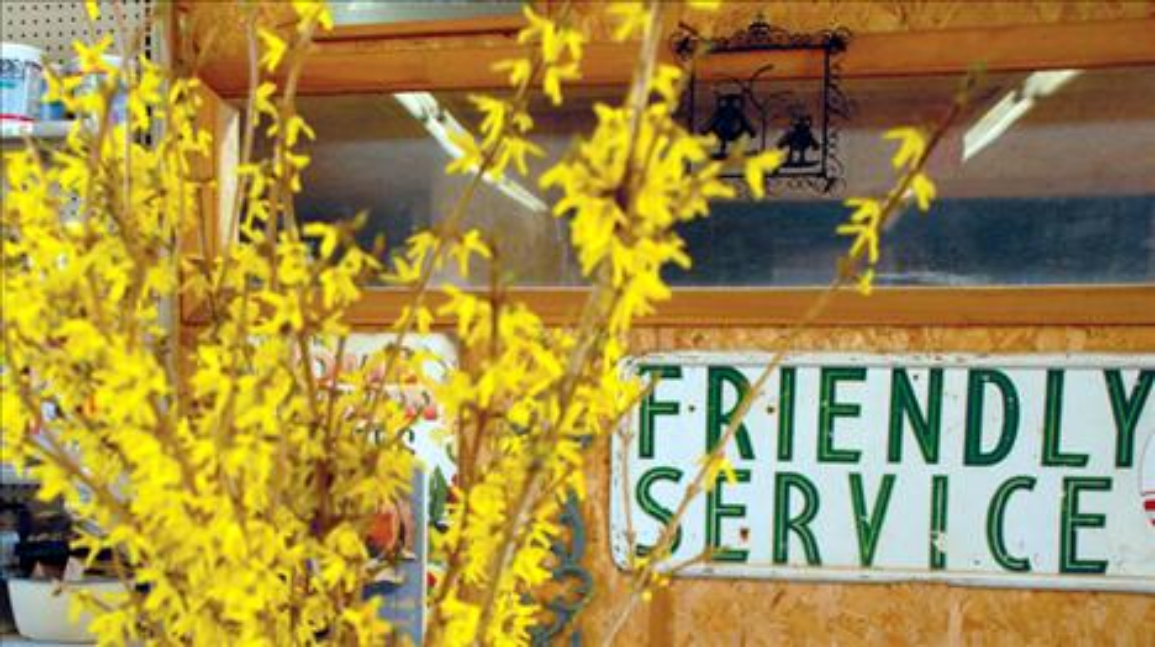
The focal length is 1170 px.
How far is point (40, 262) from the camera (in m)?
0.856
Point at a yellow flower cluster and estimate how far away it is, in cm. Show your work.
Pixel: (884, 208)
Edges: (852, 270), (924, 134)
Size in the image = sqrt((924 - 852)^2 + (270 - 134)^2) = 154 px
True size: about 11.0 cm
Distance = focal length * true size / size in the image = 1170 * 11.0 / 154 = 83.6 cm
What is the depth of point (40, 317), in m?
0.848
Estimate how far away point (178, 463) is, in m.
0.828
